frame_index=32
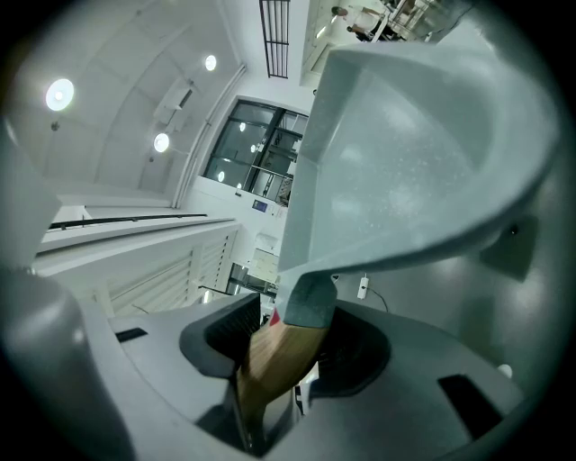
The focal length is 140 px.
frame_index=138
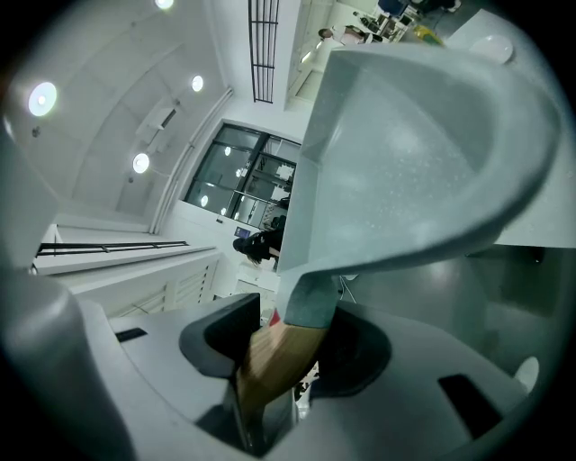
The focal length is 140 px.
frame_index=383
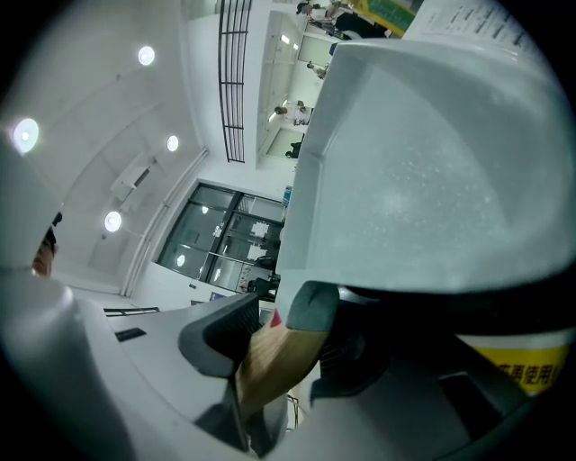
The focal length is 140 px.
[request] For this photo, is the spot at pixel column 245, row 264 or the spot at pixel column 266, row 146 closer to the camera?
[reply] the spot at pixel column 245, row 264
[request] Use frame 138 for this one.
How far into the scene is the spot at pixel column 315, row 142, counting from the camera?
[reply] 0.19 m
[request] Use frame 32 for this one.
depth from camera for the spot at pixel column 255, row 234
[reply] 4.31 m
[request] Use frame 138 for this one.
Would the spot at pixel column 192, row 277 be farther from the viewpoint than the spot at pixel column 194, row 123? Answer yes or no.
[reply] no
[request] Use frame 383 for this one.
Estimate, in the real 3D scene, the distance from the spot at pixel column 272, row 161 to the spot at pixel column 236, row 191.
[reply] 1.89 m
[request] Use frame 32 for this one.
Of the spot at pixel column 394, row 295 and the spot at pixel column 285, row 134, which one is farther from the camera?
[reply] the spot at pixel column 285, row 134
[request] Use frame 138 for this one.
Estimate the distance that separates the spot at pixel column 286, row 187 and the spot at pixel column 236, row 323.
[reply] 4.45 m
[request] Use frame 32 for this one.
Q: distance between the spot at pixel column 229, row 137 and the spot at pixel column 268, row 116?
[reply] 1.57 m
